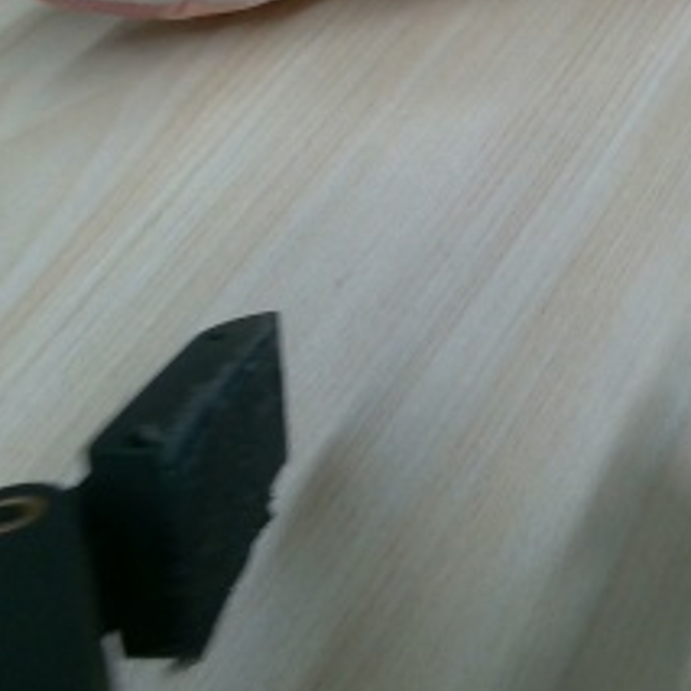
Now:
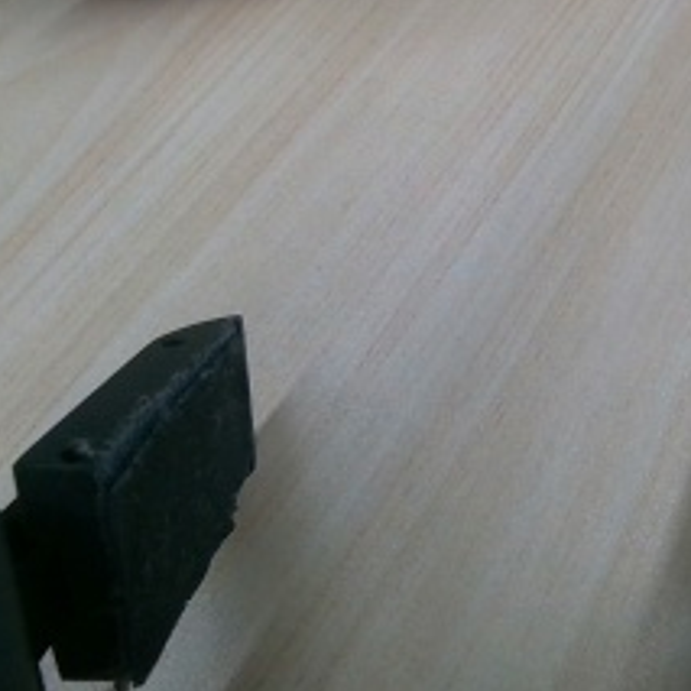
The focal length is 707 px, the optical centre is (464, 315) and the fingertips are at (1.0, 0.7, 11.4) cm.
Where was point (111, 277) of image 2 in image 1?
[112, 352]
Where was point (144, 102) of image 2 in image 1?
[146, 165]
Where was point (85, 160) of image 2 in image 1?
[89, 226]
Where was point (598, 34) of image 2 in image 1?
[593, 104]
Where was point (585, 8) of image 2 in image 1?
[582, 74]
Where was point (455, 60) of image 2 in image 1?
[451, 128]
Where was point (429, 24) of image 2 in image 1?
[427, 88]
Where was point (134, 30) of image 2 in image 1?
[136, 86]
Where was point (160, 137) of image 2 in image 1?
[161, 204]
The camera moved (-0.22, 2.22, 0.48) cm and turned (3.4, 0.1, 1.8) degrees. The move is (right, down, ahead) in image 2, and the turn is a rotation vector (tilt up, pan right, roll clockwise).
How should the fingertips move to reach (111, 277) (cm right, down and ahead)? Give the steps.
In image 1: (112, 352)
Lens distortion: small
Corrected for the turn = (112, 352) rotated by (-3.4, -0.1, -1.8) degrees = (111, 405)
Disparity in y = 405 - 277 = 128 px
Pixels from centre = 405 - 315 = 90 px
Depth = (focal length * move down - pixels from centre * move ahead) / disparity = (707 * 2.22 - 90 * 0.48) / 128 = (1569.54 - 43.2) / 128 = 1526.34 / 128 = 11.9 cm
Right of the camera = (x - centre x) * depth / focal length = (111 - 464) * 11.9 / 707 = -5.9 cm
Down from the camera = (y - centre y) * depth / focal length = (277 - 315) * 11.9 / 707 = -0.6 cm
Offset = (right, down, depth) - fingertips = (-5.9, -0.6, 11.9) - (1.0, 0.7, 11.4) = (-6.9, -1.3, 0.5) cm
Would the fingertips close on that exact spot? no
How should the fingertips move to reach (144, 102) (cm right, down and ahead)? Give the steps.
In image 1: (146, 165)
Lens distortion: small
Corrected for the turn = (146, 165) rotated by (-3.4, -0.1, -1.8) degrees = (144, 218)
Disparity in y = 218 - 102 = 116 px
Pixels from centre = 218 - 315 = -97 px
Depth = (focal length * move down - pixels from centre * move ahead) / disparity = (707 * 2.22 - (-97) * 0.48) / 116 = (1569.54 - (-46.56)) / 116 = 1616.1 / 116 = 13.9 cm
Right of the camera = (x - centre x) * depth / focal length = (144 - 464) * 13.9 / 707 = -6.3 cm
Down from the camera = (y - centre y) * depth / focal length = (102 - 315) * 13.9 / 707 = -4.2 cm
Offset = (right, down, depth) - fingertips = (-6.3, -4.2, 13.9) - (1.0, 0.7, 11.4) = (-7.3, -4.9, 2.5) cm
Would the fingertips close on that exact spot? no
